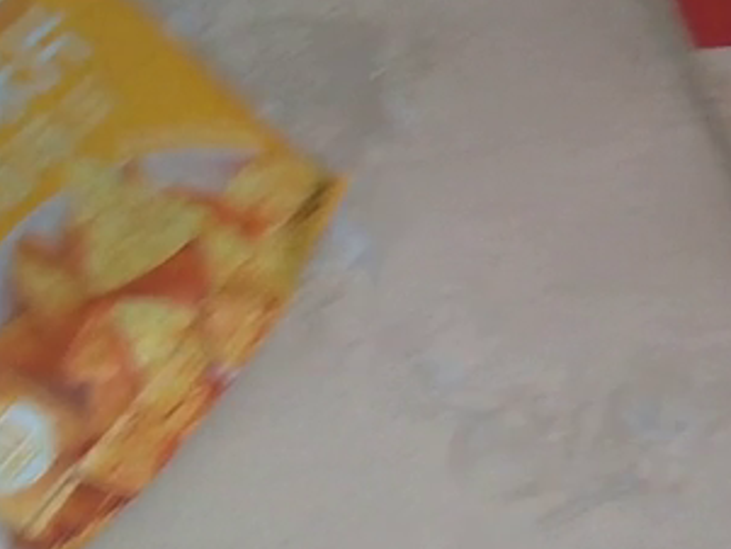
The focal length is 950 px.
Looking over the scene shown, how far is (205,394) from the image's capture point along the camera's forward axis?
0.24m

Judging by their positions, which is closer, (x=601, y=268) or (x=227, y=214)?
(x=227, y=214)

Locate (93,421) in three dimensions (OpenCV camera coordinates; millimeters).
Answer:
(-62, 34, 223)

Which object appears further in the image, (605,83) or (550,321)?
(605,83)

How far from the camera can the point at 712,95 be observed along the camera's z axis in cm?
32.5

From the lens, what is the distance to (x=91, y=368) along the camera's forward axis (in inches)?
8.81

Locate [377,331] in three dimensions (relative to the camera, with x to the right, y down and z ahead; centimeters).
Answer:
(0.4, 1.6, 26.8)

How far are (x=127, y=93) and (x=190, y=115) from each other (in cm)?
1.6

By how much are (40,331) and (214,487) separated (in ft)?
0.19

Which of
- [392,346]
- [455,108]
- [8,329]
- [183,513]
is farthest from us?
[455,108]

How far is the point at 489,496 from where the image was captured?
26.7cm

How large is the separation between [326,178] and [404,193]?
0.03 meters

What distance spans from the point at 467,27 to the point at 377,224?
7.2 centimetres

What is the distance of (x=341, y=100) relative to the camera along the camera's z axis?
0.920ft

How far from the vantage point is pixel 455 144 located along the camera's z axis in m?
0.29

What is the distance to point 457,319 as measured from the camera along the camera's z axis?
10.88 inches

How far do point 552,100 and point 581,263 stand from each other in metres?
0.05

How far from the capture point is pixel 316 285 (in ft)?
0.87

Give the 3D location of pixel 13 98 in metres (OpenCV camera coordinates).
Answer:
(-0.082, -0.041, 0.235)

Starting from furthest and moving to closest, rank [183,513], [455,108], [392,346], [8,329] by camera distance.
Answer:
[455,108] → [392,346] → [183,513] → [8,329]

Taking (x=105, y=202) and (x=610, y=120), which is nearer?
(x=105, y=202)

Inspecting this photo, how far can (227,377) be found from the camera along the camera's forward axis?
241 millimetres
